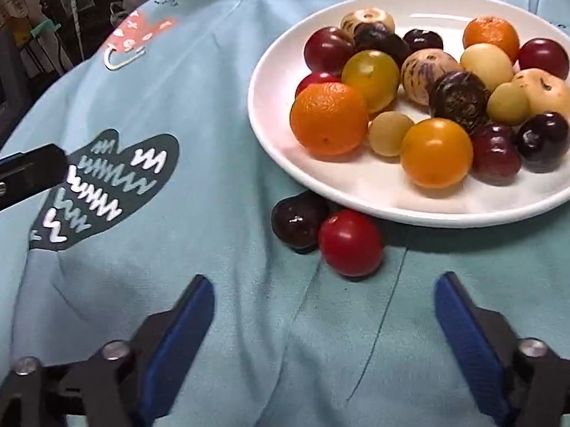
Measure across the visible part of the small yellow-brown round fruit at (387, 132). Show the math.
Physical span ≈ 2.7 cm
Edge pixels: (377, 154), (398, 112)
Span in pixels = √((398 - 377)² + (154 - 112)²) = 47 px
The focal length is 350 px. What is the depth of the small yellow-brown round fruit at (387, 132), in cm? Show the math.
Distance = focal length × physical span / span in pixels = 350 × 2.7 / 47 = 20.1 cm
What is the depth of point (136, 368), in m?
0.064
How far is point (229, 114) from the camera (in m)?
0.271
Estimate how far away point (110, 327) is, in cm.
17.0
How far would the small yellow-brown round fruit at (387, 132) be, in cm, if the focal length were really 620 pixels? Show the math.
Distance = focal length × physical span / span in pixels = 620 × 2.7 / 47 = 35.6 cm
